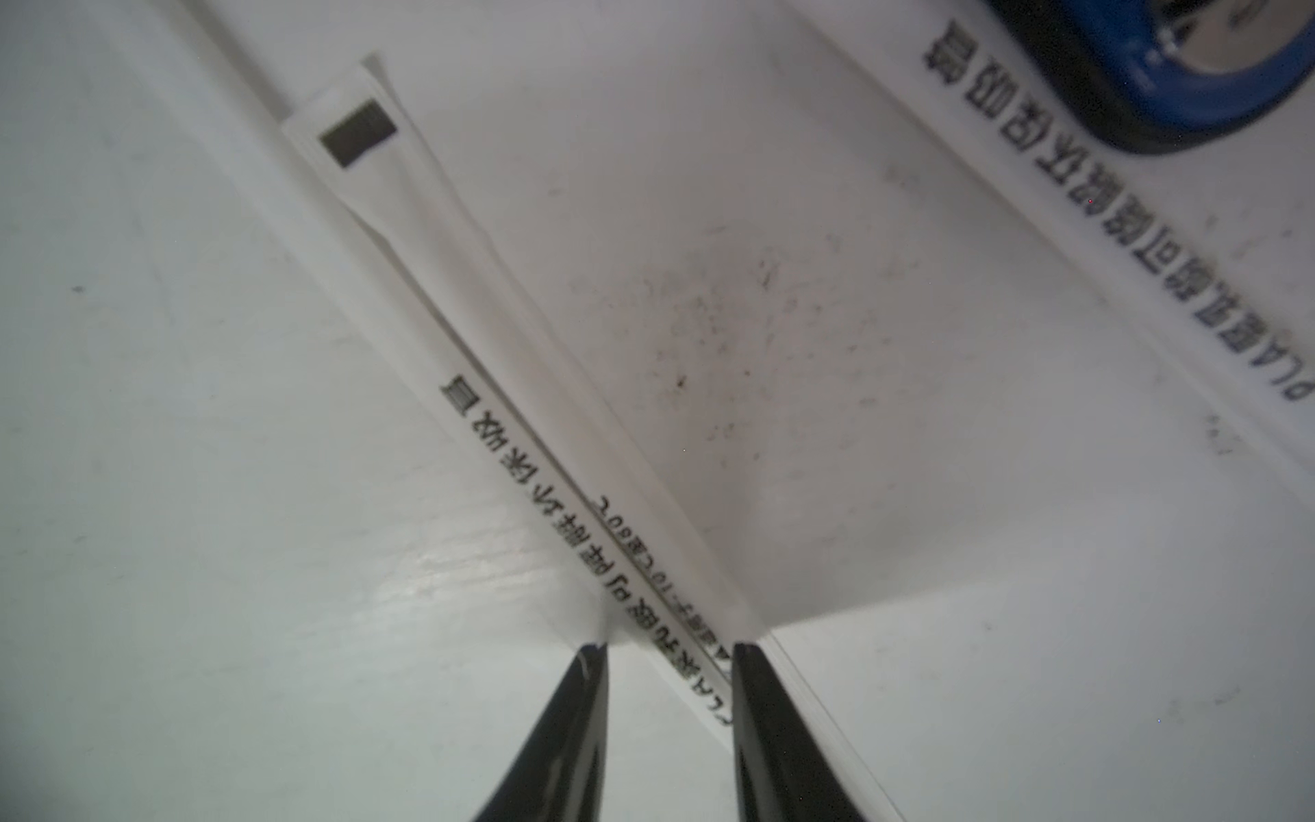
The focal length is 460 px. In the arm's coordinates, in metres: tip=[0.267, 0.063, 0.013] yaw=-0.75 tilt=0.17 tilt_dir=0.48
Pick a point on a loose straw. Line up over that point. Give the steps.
Loose straw: pixel (498, 399)
Spot straight below the gripper: (657, 642)
Gap right in the picture ≈ -0.029 m
Gap up in the picture ≈ 0.054 m
Picture right, in the arm's axes = (cos(yaw), sin(yaw)) = (cos(-0.75), sin(-0.75)) = (0.732, -0.682)
Picture up, in the arm's axes = (-sin(yaw), cos(yaw)) = (0.682, 0.732)
Move = gap right × picture right + gap up × picture up = -0.029 × (0.732, -0.682) + 0.054 × (0.682, 0.732) = (0.016, 0.059) m
Goal = tip + move = (0.267, 0.063) + (0.016, 0.059) = (0.283, 0.122) m
Length of the move = √(0.016² + 0.059²) = 0.061 m
Lined up already (within 0.02 m)? 0.061 ≥ 0.02, so no
